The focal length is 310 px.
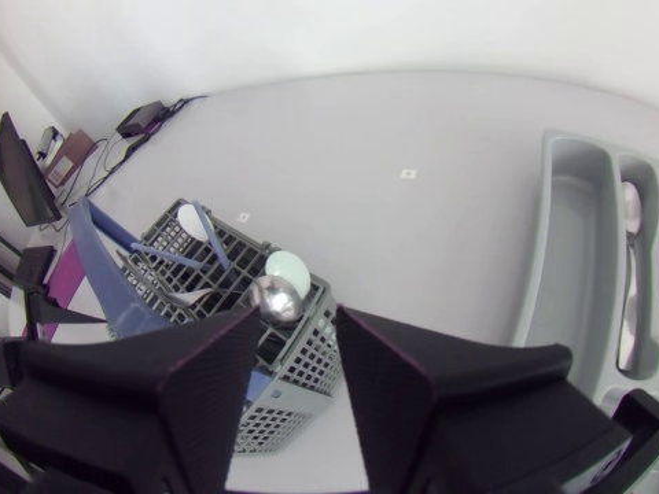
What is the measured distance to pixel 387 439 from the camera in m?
0.060

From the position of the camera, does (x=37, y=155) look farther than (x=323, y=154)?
Yes

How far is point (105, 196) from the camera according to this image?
0.725m

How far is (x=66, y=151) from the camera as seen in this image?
1.517 meters

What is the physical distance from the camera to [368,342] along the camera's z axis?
0.073m

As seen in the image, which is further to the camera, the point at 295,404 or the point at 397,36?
the point at 397,36

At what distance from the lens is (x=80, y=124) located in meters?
1.510

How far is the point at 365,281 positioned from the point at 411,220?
0.086 m

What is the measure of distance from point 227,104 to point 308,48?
26.9 centimetres

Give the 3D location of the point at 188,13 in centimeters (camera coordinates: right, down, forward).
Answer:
(-33.5, -57.9, 55.2)

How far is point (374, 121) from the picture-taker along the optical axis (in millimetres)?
455

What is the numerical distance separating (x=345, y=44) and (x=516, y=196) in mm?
445

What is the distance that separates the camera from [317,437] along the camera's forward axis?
0.243 m

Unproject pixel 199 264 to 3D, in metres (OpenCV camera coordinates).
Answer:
(-0.106, 0.015, 0.240)

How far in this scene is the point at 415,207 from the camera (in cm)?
34.3

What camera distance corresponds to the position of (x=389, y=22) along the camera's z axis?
17.45 inches

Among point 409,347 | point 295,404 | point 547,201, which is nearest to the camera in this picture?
point 409,347

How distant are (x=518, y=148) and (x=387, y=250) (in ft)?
0.721

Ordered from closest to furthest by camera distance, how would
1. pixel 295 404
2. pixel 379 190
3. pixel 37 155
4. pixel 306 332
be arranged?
pixel 306 332, pixel 295 404, pixel 379 190, pixel 37 155

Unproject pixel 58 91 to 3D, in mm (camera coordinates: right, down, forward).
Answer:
(-1677, -966, 1206)

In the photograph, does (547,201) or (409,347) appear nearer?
(409,347)

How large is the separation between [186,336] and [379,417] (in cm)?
4.8

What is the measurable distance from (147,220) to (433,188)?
52.0 cm
